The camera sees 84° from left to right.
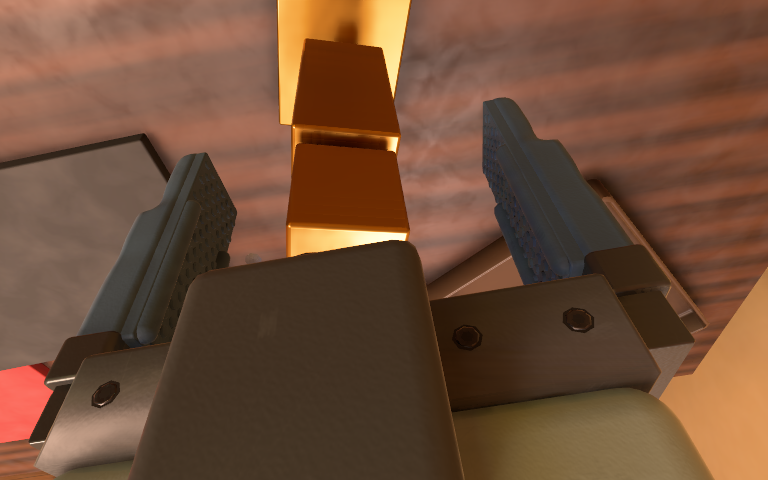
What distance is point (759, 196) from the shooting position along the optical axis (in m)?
0.479

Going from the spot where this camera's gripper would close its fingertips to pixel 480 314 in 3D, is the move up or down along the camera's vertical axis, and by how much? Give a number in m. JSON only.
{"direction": "down", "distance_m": 0.041}

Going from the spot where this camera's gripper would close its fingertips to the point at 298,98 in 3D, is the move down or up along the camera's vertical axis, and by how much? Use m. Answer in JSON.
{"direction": "up", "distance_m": 0.039}

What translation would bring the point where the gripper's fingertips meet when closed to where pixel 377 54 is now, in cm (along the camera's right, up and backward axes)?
(0.8, 8.5, -10.9)

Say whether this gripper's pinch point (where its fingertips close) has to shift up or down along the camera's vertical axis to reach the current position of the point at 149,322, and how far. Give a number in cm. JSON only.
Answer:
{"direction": "down", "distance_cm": 4.7}

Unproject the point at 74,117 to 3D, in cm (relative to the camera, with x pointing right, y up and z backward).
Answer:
(-25.4, 10.0, -35.3)

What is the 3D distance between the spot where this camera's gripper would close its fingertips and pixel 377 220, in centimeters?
2.4

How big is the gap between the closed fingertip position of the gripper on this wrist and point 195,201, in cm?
5.4

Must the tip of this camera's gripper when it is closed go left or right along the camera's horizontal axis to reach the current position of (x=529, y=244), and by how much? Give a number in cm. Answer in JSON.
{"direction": "right", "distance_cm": 5.1}

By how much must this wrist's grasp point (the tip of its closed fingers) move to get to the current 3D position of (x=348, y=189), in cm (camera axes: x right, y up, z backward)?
(-0.2, -0.9, -1.4)

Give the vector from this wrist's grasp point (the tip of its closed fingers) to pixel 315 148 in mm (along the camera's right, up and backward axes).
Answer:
(-18, 11, -32)

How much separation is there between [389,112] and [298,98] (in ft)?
0.146

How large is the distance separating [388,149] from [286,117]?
17.0cm

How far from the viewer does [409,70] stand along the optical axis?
349 millimetres

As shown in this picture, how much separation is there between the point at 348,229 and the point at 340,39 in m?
0.205

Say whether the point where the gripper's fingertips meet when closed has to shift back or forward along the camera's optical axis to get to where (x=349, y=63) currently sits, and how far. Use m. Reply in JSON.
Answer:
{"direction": "forward", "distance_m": 0.093}

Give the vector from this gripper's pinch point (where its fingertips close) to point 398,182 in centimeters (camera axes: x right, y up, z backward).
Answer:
(1.8, -0.5, -2.2)

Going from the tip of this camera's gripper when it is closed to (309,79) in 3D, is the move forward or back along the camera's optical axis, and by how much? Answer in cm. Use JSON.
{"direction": "forward", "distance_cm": 6.9}

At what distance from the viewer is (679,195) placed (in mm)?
468

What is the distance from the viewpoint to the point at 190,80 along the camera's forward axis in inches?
13.39
